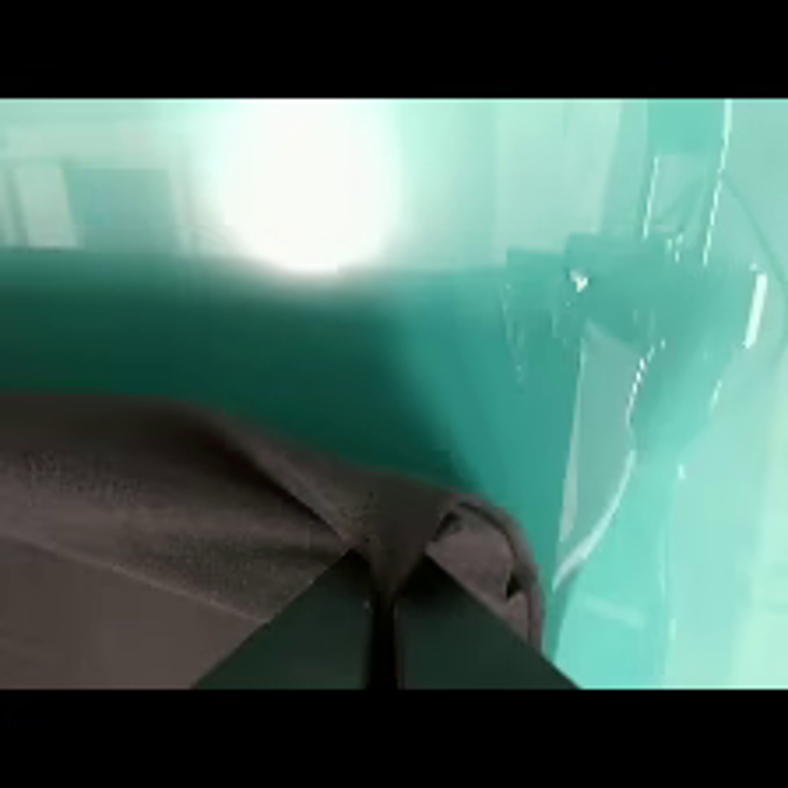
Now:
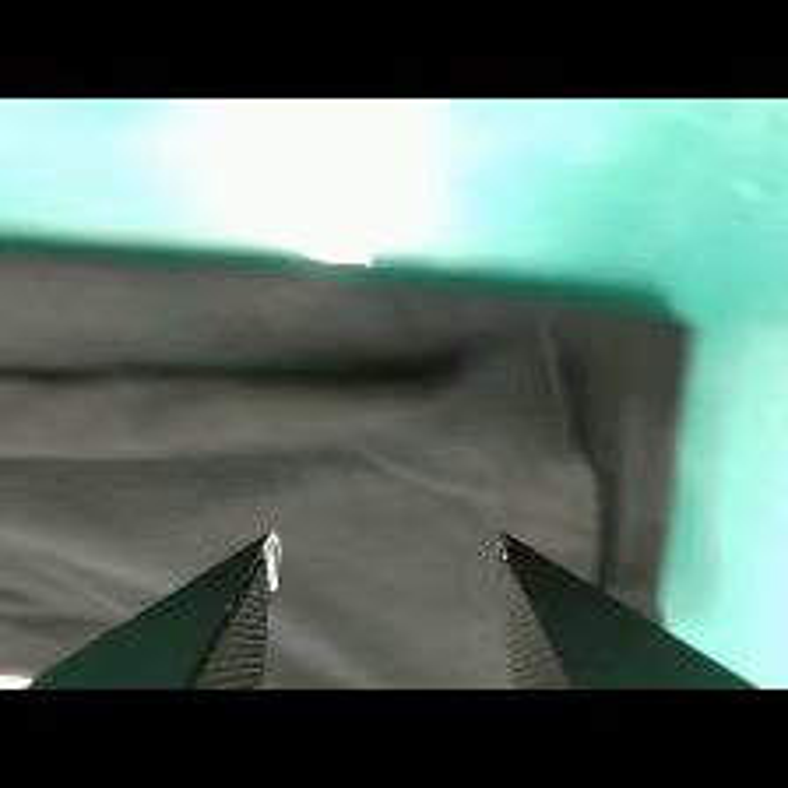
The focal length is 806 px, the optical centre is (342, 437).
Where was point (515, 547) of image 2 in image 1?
on the gripper
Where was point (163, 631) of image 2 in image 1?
on the gripper
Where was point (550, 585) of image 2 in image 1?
on the gripper
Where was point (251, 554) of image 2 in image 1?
on the gripper
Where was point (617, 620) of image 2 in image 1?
on the gripper
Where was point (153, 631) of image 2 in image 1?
on the gripper
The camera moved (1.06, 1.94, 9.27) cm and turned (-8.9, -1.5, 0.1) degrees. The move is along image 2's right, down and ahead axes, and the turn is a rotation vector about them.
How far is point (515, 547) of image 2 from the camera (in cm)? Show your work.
Match in image 1: it moves with the camera, so can't triangulate
Estimated depth: about 15.4 cm
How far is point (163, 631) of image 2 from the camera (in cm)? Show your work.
Match in image 1: it moves with the camera, so can't triangulate
Estimated depth: about 12.0 cm
